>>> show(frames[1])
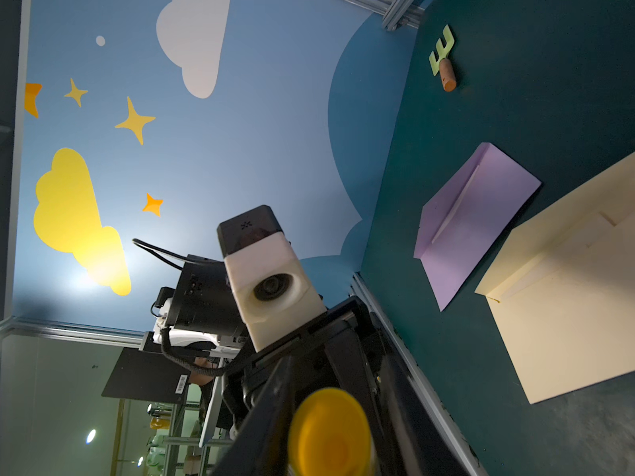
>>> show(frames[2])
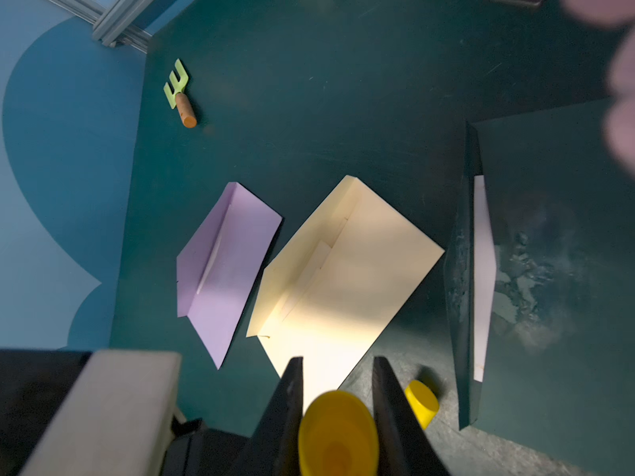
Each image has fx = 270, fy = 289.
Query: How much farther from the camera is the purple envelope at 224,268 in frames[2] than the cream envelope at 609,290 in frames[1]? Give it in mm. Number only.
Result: 170
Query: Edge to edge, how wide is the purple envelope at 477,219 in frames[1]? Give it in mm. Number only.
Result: 110
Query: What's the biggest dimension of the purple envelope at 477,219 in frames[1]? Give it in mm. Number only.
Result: 207
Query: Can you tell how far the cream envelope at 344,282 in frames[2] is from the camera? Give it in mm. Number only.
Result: 276
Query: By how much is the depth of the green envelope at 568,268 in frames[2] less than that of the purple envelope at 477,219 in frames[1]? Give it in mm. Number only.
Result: 194
